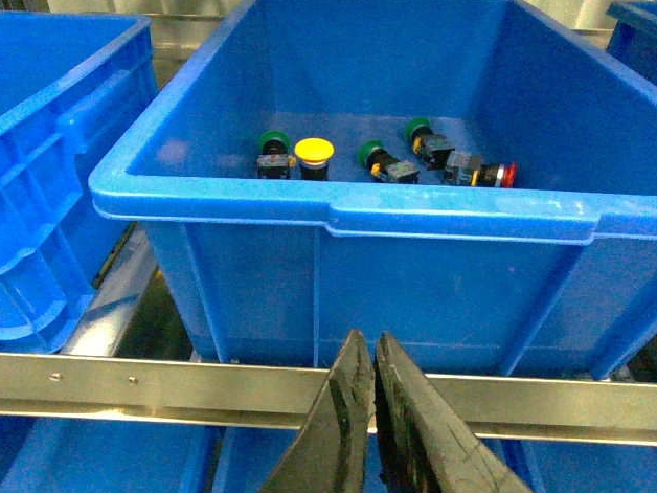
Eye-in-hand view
please estimate depth for point <57, 177>
Answer in a sentence.
Answer: Point <57, 177> sits about 30 centimeters away.
For this image, is point <584, 227> less than 12 centimeters away from the camera? Yes or no?
Answer: No.
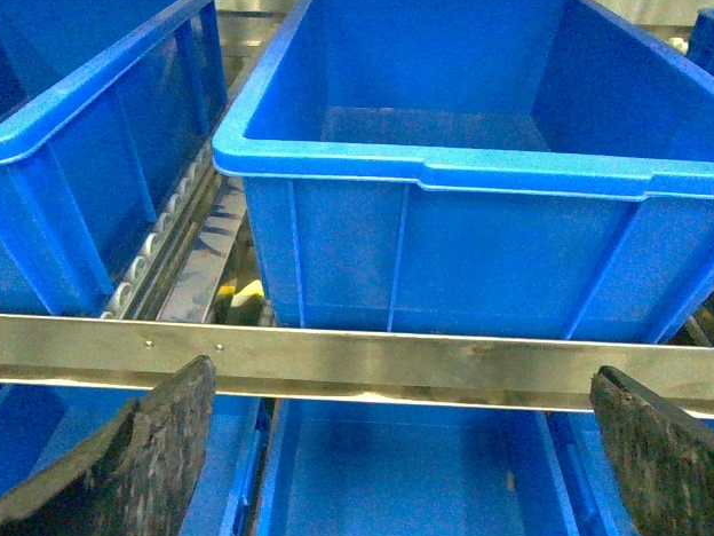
please estimate depth for point <695, 296>
Answer in a sentence.
Answer: Point <695, 296> sits about 30 centimeters away.
For this image, is point <504, 455> less than 40 centimeters away from the camera? Yes or no?
Answer: No.
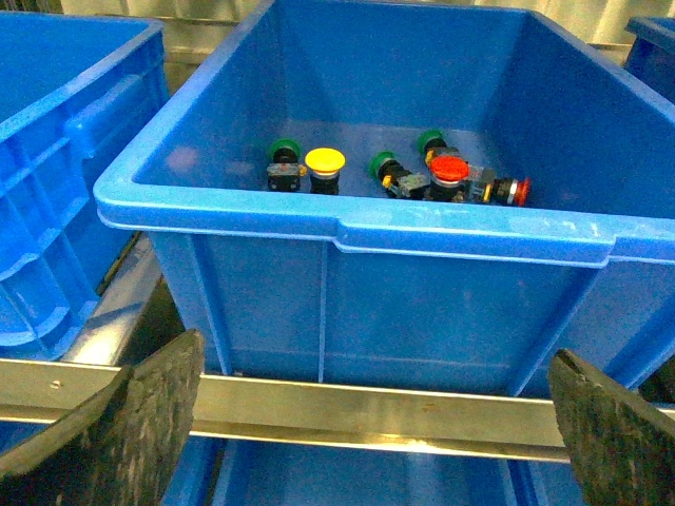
please estimate depth for the yellow button at <326, 163>
Answer in a sentence.
Answer: The yellow button at <326, 163> sits about 43 centimeters away.
For this image, is point <78, 393> less than 15 centimeters away from the camera? Yes or no?
Answer: No.
